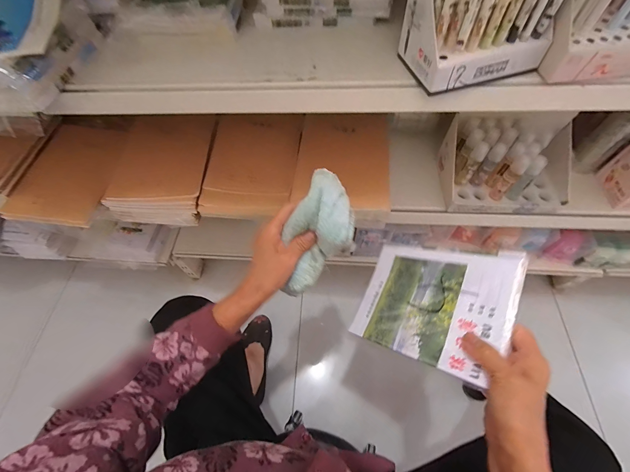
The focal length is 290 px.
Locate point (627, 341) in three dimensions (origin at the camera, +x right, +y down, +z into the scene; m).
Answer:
(0.921, 0.313, 0.858)

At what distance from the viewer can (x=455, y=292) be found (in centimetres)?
36.3

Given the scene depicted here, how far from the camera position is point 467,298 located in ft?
1.149

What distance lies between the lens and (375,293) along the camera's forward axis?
1.421 feet

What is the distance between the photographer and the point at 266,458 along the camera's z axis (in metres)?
0.305

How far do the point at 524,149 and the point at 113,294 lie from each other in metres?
1.251

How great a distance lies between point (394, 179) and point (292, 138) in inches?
10.72

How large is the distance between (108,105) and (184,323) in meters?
0.333

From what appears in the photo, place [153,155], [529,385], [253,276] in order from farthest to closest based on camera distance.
[153,155], [253,276], [529,385]

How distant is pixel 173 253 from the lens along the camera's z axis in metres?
0.807

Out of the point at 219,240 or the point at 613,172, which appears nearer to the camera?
the point at 613,172

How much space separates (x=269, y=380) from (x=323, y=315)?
0.757 ft

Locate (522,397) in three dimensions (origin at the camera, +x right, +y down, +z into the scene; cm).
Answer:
(19.0, 14.8, 26.6)

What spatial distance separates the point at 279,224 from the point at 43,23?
403mm

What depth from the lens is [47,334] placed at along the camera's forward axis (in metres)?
0.993

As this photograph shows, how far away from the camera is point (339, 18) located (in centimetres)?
44.8

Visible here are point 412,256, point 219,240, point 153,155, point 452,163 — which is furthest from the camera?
point 219,240

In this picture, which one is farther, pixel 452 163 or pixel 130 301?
pixel 130 301

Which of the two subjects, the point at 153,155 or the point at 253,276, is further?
the point at 153,155

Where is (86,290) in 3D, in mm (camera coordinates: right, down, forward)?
(-769, 183, 979)

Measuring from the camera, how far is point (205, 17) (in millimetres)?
390

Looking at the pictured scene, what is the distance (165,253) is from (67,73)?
475mm

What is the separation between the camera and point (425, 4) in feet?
1.058
